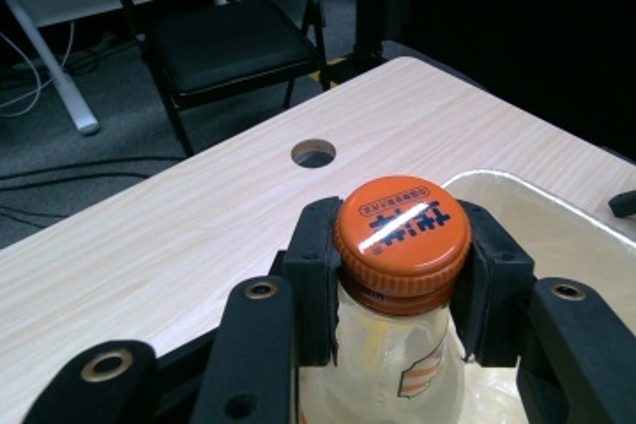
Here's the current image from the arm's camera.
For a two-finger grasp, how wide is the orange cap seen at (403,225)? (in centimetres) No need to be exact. 3 centimetres
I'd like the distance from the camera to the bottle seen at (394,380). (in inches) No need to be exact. 4 inches
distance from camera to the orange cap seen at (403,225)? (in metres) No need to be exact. 0.09 metres
